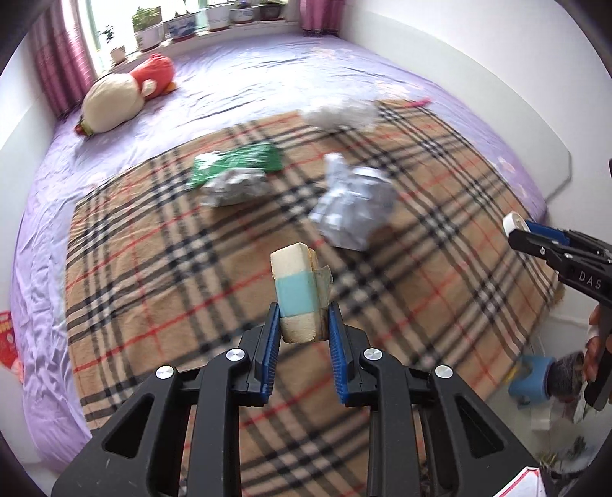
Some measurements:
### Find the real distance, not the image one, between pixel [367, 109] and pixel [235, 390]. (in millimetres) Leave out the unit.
281

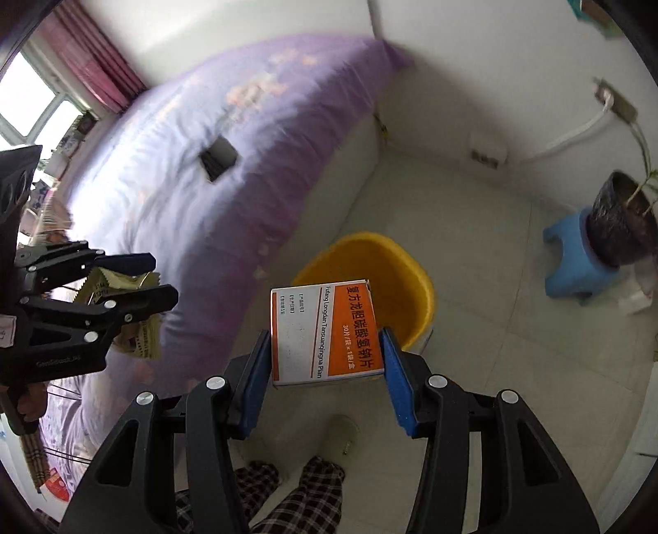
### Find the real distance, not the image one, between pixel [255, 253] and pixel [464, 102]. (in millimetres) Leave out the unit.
762

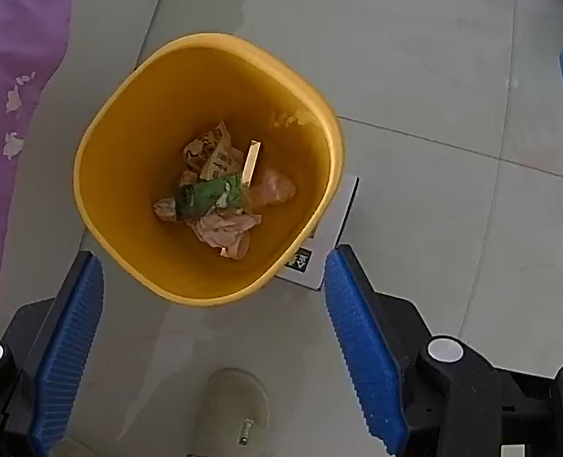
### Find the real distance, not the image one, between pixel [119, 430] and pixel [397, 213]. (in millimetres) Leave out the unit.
597

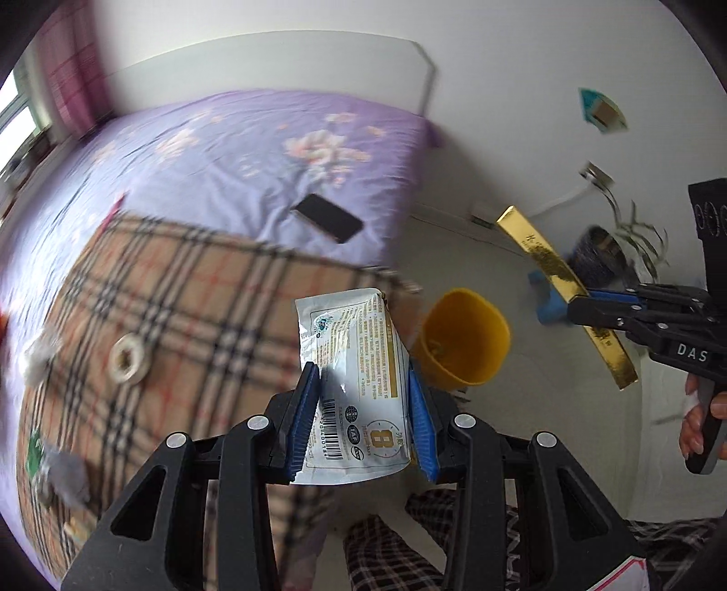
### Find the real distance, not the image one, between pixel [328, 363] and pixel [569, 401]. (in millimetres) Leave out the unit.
1288

